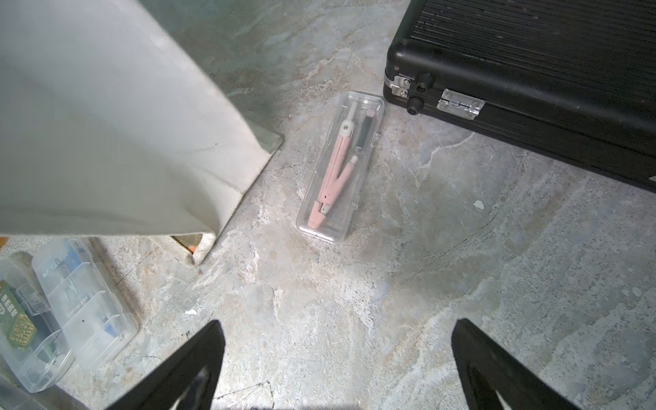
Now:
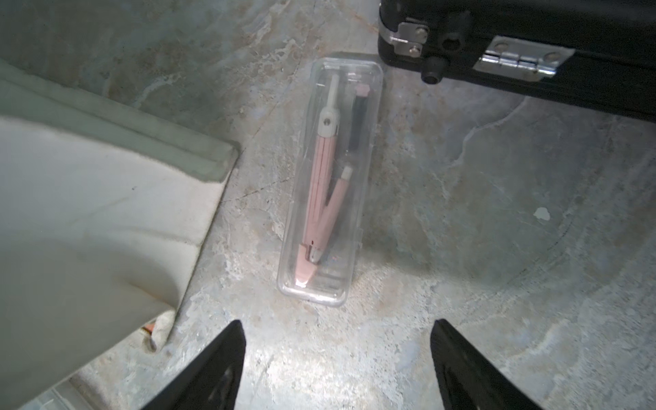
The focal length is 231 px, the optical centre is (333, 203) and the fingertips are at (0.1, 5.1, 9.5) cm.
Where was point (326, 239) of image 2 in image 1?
[334, 199]
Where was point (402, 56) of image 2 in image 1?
[396, 96]
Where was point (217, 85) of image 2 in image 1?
[276, 99]
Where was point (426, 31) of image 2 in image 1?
[409, 82]
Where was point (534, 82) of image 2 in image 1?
[471, 120]
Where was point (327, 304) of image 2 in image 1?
[327, 245]
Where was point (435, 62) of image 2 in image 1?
[414, 101]
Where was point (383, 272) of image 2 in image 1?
[370, 230]
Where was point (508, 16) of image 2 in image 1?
[450, 79]
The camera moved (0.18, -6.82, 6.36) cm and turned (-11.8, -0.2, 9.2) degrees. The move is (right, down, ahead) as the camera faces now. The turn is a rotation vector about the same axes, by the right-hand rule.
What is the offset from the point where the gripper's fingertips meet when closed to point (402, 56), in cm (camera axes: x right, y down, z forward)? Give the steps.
Match in image 1: (396, 96)
Lens distortion: small, but non-square pixels can throw off triangulation
Estimated depth: about 13.5 cm
Right of the camera: about 4.0 cm
Down from the camera: about -8.0 cm
Offset = (right, down, depth) - fingertips = (4.0, -8.0, 13.5) - (0.1, 5.1, 9.5) = (3.9, -13.1, 4.0) cm
Between the fingers? no
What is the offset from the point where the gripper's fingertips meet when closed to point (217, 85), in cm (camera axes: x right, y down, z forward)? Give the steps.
Match in image 1: (276, 99)
Lens distortion: small, but non-square pixels can throw off triangulation
Estimated depth: about 17.2 cm
Right of the camera: about -8.7 cm
Down from the camera: about -8.2 cm
Offset = (right, down, depth) - fingertips = (-8.7, -8.2, 17.2) - (0.1, 5.1, 9.5) = (-8.8, -13.3, 7.7) cm
Between the fingers? no
